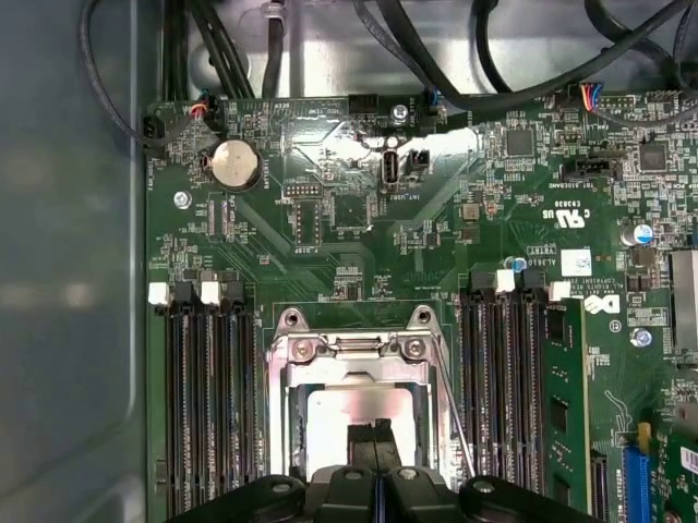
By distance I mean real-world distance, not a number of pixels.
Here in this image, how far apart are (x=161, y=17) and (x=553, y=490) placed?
27.2 centimetres

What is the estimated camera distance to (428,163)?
178 mm

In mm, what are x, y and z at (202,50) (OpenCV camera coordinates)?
(-69, -103, 205)

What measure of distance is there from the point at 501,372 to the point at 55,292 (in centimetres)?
16.5

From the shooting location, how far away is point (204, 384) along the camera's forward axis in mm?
181

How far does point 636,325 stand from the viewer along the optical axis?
18.4cm

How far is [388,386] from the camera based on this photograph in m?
0.18

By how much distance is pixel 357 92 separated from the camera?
0.664 ft

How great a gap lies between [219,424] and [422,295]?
10.1 cm

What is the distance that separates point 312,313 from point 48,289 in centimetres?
9.4

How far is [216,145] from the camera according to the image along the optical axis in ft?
0.61

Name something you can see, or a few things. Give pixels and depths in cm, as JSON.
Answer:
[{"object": "green motherboard", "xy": [360, 217], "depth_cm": 18.6}, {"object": "small flat square cpu", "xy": [339, 409], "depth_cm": 17.5}, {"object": "thin square silver cpu cover", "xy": [356, 372], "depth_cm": 17.6}]

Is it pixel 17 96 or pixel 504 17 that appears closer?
pixel 17 96

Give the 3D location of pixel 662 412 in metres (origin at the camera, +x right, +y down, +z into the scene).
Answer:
(0.134, 0.062, 0.182)

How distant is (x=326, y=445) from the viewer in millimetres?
173

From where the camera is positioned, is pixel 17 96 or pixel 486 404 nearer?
pixel 17 96

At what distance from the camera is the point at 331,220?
186 mm
